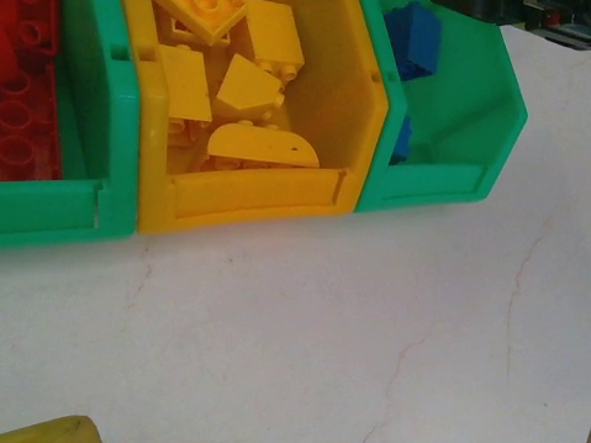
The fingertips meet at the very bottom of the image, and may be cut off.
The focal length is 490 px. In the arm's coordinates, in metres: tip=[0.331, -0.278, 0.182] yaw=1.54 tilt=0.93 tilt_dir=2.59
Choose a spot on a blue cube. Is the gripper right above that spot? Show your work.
Blue cube: at (412, 25)
Going straight down, the gripper lands at: (146, 429)
Gap right in the image ~ 0.132 m
Gap up in the image ~ 0.257 m
Image right, in the arm's axes = (cos(yaw), sin(yaw)) = (cos(1.54), sin(1.54)) = (0.031, 1.000)
Image up, in the arm's axes = (-sin(yaw), cos(yaw)) = (-1.000, 0.031)
Move = gap right * image right + gap up * image up = 0.132 * (0.031, 1.000) + 0.257 * (-1.000, 0.031) = (-0.253, 0.140) m
Goal = tip + move = (0.331, -0.278) + (-0.253, 0.140) = (0.078, -0.138) m
Distance to move = sqrt((-0.253)**2 + 0.140**2) = 0.289 m
Lined up (within 0.02 m)? 0.289 >= 0.02, so no
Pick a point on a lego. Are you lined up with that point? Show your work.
Lego: at (267, 35)
Going straight down, the gripper lands at: (146, 429)
Gap right in the image ~ 0.032 m
Gap up in the image ~ 0.207 m
Image right, in the arm's axes = (cos(yaw), sin(yaw)) = (cos(1.54), sin(1.54)) = (0.031, 1.000)
Image up, in the arm's axes = (-sin(yaw), cos(yaw)) = (-1.000, 0.031)
Move = gap right * image right + gap up * image up = 0.032 * (0.031, 1.000) + 0.207 * (-1.000, 0.031) = (-0.206, 0.038) m
Goal = tip + move = (0.331, -0.278) + (-0.206, 0.038) = (0.125, -0.240) m
Distance to move = sqrt((-0.206)**2 + 0.038**2) = 0.209 m
Lined up (within 0.02 m)? 0.209 >= 0.02, so no
